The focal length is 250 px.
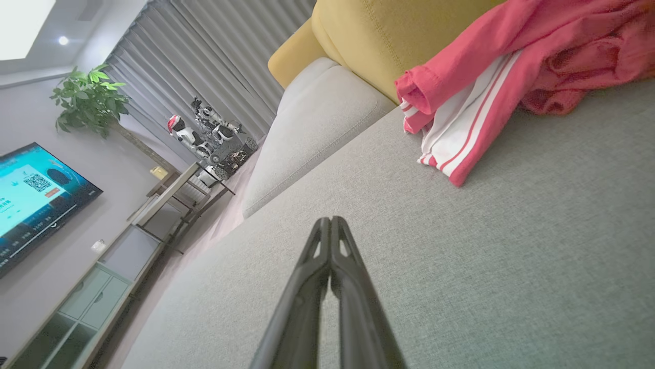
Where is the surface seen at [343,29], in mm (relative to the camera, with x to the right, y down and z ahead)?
(46, -529, 754)

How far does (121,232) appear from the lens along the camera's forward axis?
7.328 ft

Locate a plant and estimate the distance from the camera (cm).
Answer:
[89, 100], 266.7 cm

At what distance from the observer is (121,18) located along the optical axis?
9.583ft

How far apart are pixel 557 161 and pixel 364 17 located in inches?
18.97

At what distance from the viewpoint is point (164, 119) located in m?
3.58

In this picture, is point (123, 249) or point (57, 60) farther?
point (57, 60)

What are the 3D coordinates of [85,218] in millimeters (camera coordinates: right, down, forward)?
(-2278, 124, 2294)

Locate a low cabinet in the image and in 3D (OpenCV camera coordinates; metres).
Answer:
(87, 302), at (-1.787, 0.724, 1.806)

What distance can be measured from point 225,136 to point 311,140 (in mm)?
3059

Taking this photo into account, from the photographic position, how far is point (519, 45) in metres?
0.19

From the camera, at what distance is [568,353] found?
125mm

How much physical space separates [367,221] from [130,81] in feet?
14.49

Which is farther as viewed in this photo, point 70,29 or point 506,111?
point 70,29

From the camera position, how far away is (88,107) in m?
2.69

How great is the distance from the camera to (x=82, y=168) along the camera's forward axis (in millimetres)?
2526

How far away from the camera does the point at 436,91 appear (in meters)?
0.21

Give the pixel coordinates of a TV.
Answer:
(30, 190)

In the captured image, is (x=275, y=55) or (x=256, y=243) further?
(x=275, y=55)

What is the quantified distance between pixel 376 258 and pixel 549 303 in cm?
12.3
